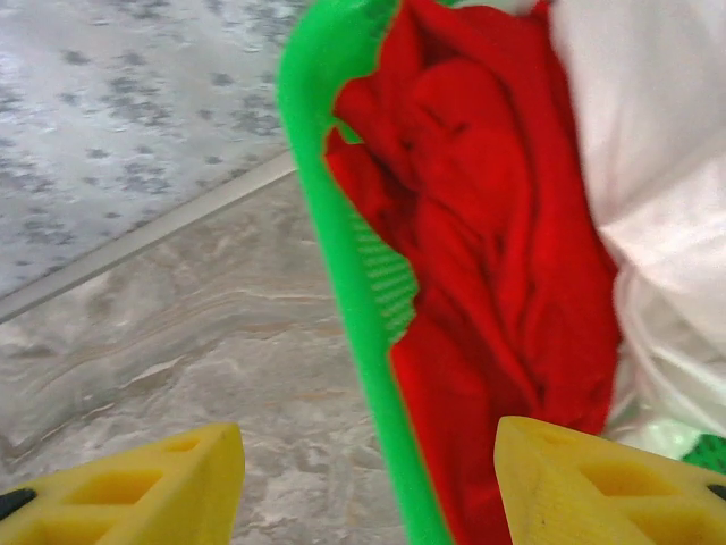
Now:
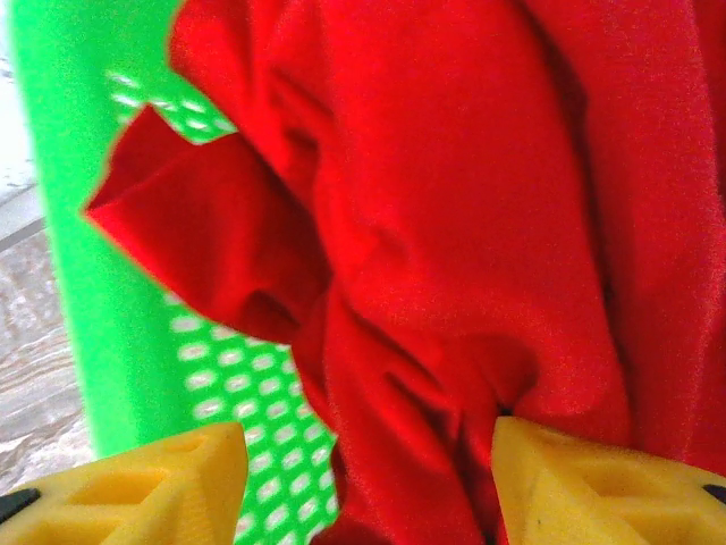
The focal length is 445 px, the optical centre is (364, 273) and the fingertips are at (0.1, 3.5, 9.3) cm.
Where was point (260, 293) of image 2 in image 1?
[383, 213]
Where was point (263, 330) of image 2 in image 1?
[383, 227]
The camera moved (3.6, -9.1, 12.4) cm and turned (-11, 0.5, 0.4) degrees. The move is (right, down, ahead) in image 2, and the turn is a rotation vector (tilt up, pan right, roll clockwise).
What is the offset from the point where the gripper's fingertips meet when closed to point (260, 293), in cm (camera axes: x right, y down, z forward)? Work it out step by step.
In image 1: (383, 213)
Lens distortion: small
With the camera's turn undone = (383, 213) rotated by (11, -0.5, -0.4) degrees = (379, 122)
Shift in y = 122 − 293 = -171 px
Pixels from centre = 122 − 273 = -151 px
Depth = (focal length × move down − pixels from centre × move ahead) ÷ shift = (445 × (-9.1) − (-151) × 12.4) ÷ (-171) = (-4049.5 − (-1872.4)) ÷ (-171) = -2177.1 ÷ (-171) = 12.7 cm
Right of the camera = (x − centre x) × depth ÷ focal length = (260 − 364) × 12.7 ÷ 445 = -3.0 cm
Down from the camera = (y − centre y) × depth ÷ focal length = (293 − 273) × 12.7 ÷ 445 = 0.6 cm
From the fingertips = (right, down, depth) − fingertips = (-3.0, 0.6, 12.7) − (0.1, 3.5, 9.3) = (-3.1, -2.9, 3.4) cm
Between the fingers? no
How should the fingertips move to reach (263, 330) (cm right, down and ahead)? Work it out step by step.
In image 1: (383, 227)
Lens distortion: small
With the camera's turn undone = (383, 227) rotated by (11, -0.5, -0.4) degrees = (379, 138)
Shift in y = 138 − 330 = -192 px
Pixels from centre = 138 − 273 = -135 px
Depth = (focal length × move down − pixels from centre × move ahead) ÷ shift = (445 × (-9.1) − (-135) × 12.4) ÷ (-192) = (-4049.5 − (-1674)) ÷ (-192) = -2375.5 ÷ (-192) = 12.4 cm
Right of the camera = (x − centre x) × depth ÷ focal length = (263 − 364) × 12.4 ÷ 445 = -2.8 cm
Down from the camera = (y − centre y) × depth ÷ focal length = (330 − 273) × 12.4 ÷ 445 = 1.6 cm
From the fingertips = (right, down, depth) − fingertips = (-2.8, 1.6, 12.4) − (0.1, 3.5, 9.3) = (-2.9, -1.9, 3.1) cm
Between the fingers? no
